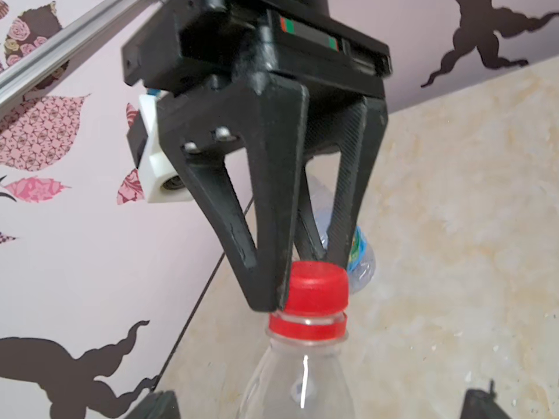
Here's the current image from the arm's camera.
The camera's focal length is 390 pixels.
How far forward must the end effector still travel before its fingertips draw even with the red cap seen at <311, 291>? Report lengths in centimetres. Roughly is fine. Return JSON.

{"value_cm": 5}

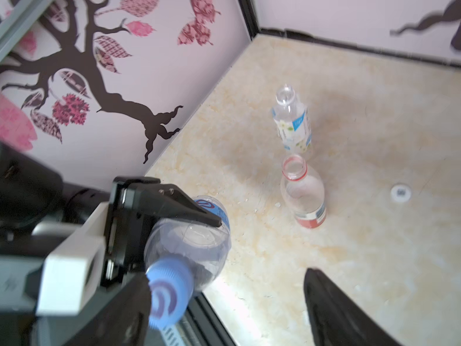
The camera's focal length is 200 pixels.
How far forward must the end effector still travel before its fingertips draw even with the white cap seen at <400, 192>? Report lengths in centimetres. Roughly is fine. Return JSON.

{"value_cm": 26}

